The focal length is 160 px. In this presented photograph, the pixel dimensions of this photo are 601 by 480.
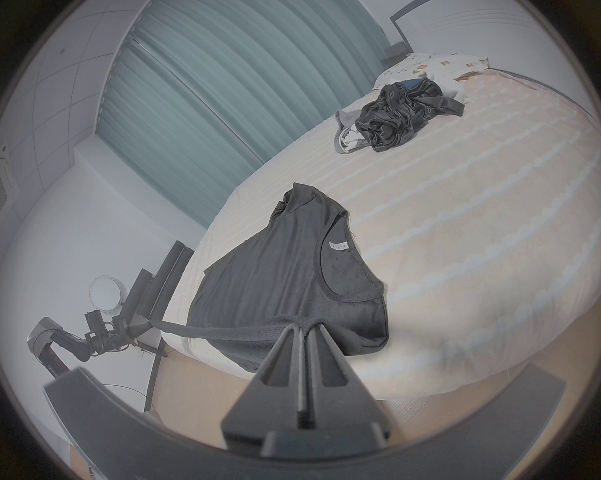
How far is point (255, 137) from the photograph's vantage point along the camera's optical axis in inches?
57.95

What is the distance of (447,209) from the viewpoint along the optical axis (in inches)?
7.01

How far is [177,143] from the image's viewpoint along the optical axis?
1.454 meters

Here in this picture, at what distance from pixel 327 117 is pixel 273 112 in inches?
20.30

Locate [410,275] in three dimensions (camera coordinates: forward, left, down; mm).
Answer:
(172, -133, 43)

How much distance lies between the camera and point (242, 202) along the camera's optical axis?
0.968 metres

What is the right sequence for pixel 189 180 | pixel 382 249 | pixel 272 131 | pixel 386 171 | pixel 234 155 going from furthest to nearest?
1. pixel 189 180
2. pixel 234 155
3. pixel 272 131
4. pixel 386 171
5. pixel 382 249

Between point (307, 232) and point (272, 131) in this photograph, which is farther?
point (272, 131)

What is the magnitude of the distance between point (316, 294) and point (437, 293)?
160 mm

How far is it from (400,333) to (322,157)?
60.1 centimetres

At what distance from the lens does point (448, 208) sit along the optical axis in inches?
6.99

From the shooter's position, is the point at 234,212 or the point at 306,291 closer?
the point at 306,291

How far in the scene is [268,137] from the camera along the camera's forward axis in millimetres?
1471

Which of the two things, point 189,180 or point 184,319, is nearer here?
point 184,319

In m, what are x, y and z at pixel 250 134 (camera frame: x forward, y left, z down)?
(1.449, 0.514, -1.089)

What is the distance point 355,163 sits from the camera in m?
0.400

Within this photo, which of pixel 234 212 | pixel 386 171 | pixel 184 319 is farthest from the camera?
pixel 234 212

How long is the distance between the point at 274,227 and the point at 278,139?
1443mm

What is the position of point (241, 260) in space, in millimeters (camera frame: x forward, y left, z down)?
(468, 177, 60)

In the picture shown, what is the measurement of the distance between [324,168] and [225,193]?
1.901 metres

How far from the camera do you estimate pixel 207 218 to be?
2388 mm

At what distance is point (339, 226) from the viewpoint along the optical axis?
0.302 metres

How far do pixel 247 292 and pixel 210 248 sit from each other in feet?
1.990
